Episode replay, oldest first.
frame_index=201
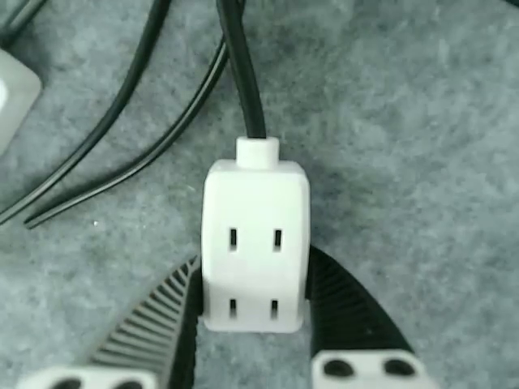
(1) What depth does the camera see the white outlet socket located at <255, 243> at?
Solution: Approx. 9.9 cm
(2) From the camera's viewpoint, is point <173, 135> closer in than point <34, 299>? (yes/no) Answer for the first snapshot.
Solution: Yes
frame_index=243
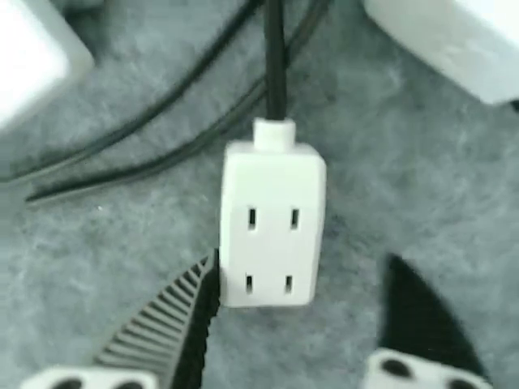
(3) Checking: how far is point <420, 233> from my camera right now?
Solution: Approx. 11.3 cm
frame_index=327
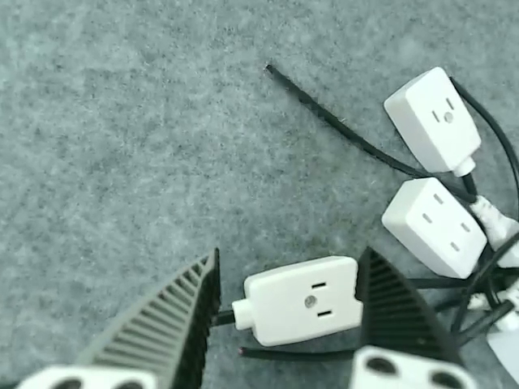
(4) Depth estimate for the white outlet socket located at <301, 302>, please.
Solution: Approx. 12.4 cm
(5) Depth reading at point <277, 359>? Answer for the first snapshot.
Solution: Approx. 14.1 cm
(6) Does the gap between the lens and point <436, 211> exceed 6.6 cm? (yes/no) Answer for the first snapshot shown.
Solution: Yes
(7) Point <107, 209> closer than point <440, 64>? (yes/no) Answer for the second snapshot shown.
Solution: No
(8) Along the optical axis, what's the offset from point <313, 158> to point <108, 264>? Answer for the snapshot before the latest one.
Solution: Approx. 3.0 cm
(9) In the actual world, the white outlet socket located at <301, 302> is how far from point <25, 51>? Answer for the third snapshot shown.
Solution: Approx. 12.6 cm
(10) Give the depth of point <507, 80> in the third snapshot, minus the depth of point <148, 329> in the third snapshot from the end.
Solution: 8.0 cm
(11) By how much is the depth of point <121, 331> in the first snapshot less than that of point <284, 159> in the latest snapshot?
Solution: 6.1 cm
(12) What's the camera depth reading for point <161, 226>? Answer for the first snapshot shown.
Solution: Approx. 12.0 cm
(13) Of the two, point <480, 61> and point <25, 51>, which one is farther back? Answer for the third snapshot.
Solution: Point <480, 61>
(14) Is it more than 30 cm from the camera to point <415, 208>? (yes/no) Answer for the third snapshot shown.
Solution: No
